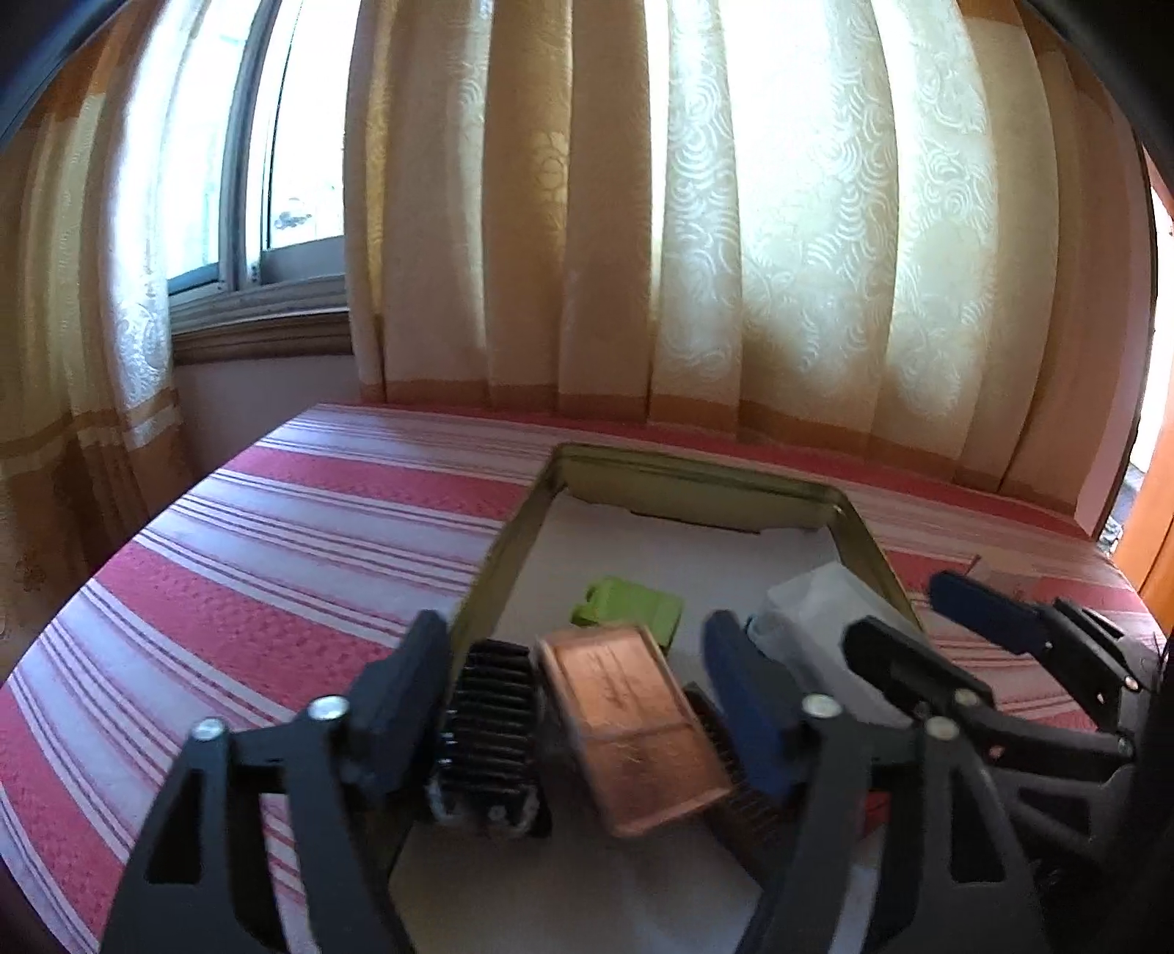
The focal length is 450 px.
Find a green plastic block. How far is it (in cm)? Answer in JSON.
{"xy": [631, 605], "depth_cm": 18.5}
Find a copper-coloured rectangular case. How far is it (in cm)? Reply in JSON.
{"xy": [631, 726], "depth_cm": 12.3}
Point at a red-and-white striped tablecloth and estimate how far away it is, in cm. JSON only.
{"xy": [293, 514], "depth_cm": 28.0}
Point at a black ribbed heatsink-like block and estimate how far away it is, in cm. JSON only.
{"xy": [486, 718], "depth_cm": 11.9}
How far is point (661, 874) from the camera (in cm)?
11.0
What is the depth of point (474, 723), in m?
0.117
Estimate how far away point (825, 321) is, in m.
0.362
